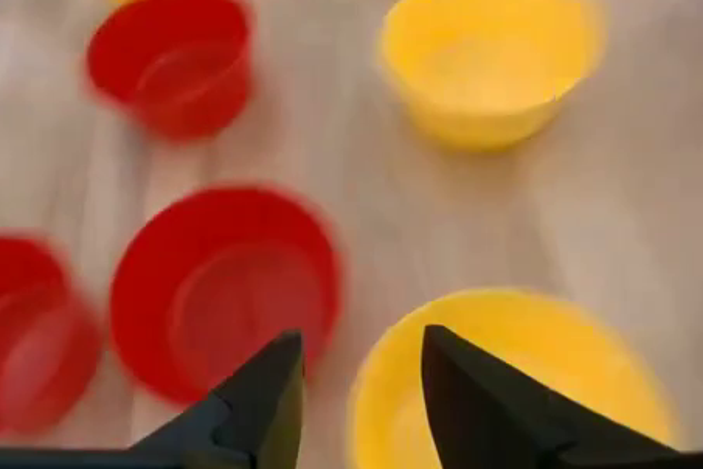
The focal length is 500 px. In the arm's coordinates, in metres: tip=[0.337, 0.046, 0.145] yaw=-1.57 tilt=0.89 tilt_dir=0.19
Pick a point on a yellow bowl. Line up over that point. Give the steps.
Yellow bowl: at (565, 361)
Going straight down, the gripper lands at: (399, 446)
Offset right in the image: about 0.075 m
Offset up in the image: about 0.030 m
Image right, in the arm's axes = (cos(yaw), sin(yaw)) = (cos(-1.57), sin(-1.57)) = (0.001, -1.000)
Image up, in the arm's axes = (-sin(yaw), cos(yaw)) = (1.000, 0.001)
Move = offset right * image right + offset up * image up = 0.075 * (0.001, -1.000) + 0.030 * (1.000, 0.001) = (0.030, -0.075) m
New position = tip + move = (0.337, 0.046) + (0.030, -0.075) = (0.367, -0.029) m
Distance to move = sqrt(0.030^2 + (-0.075)^2) = 0.081 m
Lined up to begin with (within 0.02 m)? 0.081 >= 0.02, so no
